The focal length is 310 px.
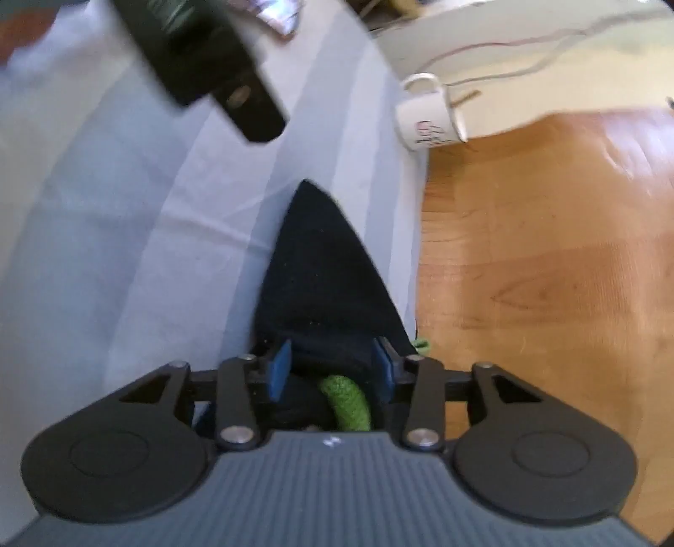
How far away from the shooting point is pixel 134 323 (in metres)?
0.114

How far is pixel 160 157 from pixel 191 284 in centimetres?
6.4

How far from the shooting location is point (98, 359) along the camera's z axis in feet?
0.320

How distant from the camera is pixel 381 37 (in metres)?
0.374

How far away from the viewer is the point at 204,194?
0.491 ft

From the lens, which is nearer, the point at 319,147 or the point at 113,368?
the point at 113,368

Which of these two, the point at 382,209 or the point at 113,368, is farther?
the point at 382,209

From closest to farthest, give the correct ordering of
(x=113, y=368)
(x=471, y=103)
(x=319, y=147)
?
(x=113, y=368), (x=319, y=147), (x=471, y=103)

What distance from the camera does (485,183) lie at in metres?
0.378

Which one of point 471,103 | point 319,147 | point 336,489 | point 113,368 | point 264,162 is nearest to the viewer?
point 336,489

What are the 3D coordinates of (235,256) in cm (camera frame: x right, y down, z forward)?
(-5.0, -0.7, 16.4)

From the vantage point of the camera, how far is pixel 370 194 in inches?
11.81

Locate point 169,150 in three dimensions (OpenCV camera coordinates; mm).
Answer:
(-78, -59, 132)

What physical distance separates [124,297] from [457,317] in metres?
0.347

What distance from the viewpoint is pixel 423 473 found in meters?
0.045

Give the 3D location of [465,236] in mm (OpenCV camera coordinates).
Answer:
(178, -43, 378)

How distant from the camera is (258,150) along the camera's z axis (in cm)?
18.2

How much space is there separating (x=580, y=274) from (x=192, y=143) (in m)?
0.382

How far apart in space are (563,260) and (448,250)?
0.499ft

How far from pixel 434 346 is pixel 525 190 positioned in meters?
0.233

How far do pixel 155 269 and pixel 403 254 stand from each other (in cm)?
28.7

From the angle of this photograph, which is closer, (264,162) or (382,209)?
(264,162)

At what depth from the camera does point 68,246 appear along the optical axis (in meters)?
0.091
